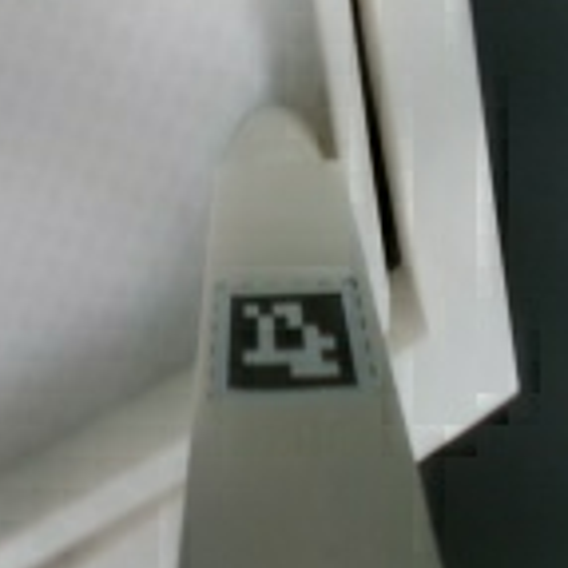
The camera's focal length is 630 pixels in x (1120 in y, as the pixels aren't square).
foreground pick, the spot at (359, 133) vs the spot at (29, 391)	the spot at (359, 133)
camera depth of the spot at (522, 172)	190 millimetres
point-to-point distance the spot at (522, 172)–the spot at (462, 9)	51 millimetres
greater camera distance (the spot at (558, 280), the spot at (462, 9))	the spot at (558, 280)
